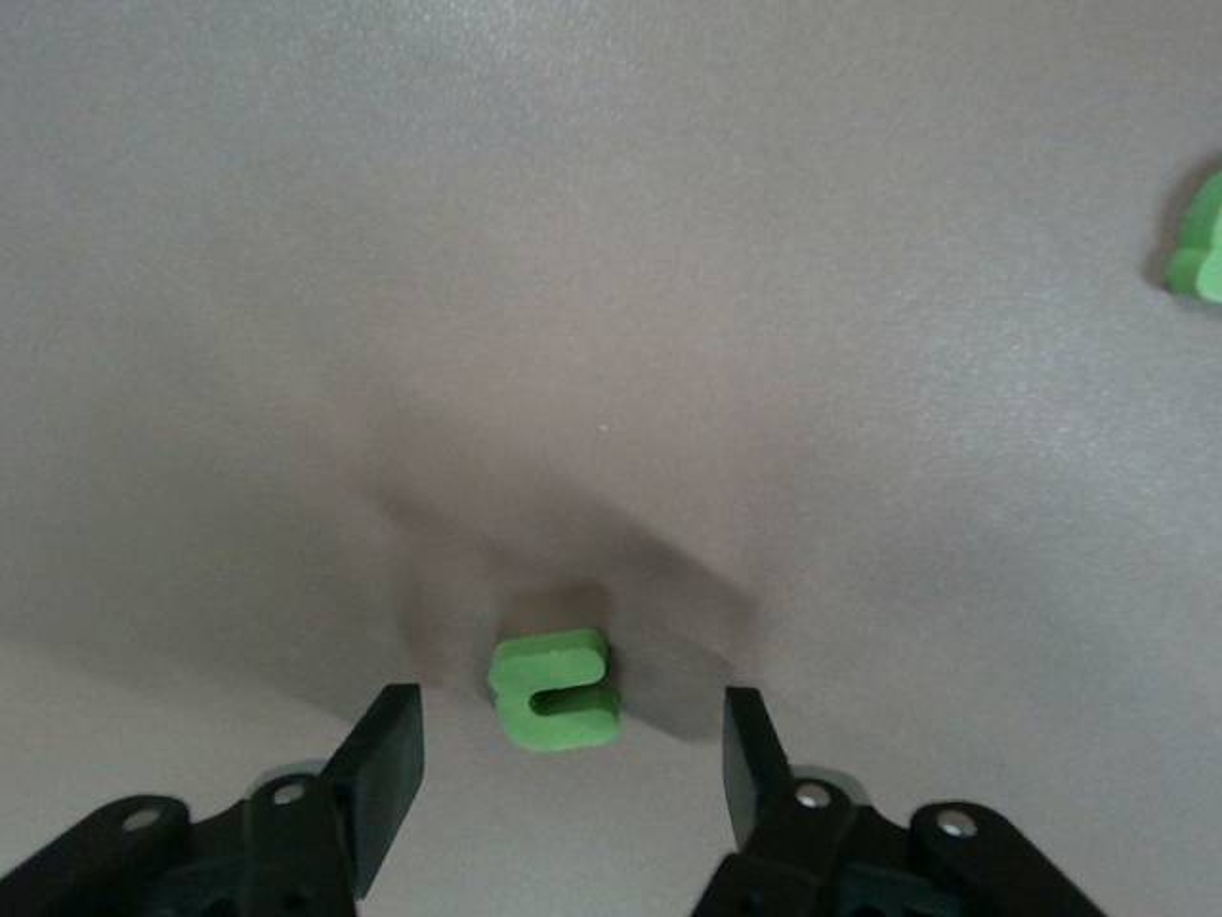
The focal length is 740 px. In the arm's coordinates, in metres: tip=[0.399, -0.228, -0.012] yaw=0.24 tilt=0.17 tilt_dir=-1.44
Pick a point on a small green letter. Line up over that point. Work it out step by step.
Small green letter: pixel (554, 707)
Spot straight below the gripper: (570, 746)
Error right in the picture ≈ -0.003 m
Error up in the picture ≈ 0.012 m
Picture right, in the arm's axes = (cos(yaw), sin(yaw)) = (cos(0.24), sin(0.24)) = (0.971, 0.238)
Picture up, in the arm's axes = (-sin(yaw), cos(yaw)) = (-0.238, 0.971)
Move = error right * picture right + error up * picture up = -0.003 * (0.971, 0.238) + 0.012 * (-0.238, 0.971) = (-0.006, 0.011) m
Target = tip + move = (0.399, -0.228) + (-0.006, 0.011) = (0.393, -0.217) m
Distance to move = sqrt((-0.006)^2 + 0.011^2) = 0.013 m
Lined up before the move (within 0.02 m)? 0.013 < 0.02, so yes
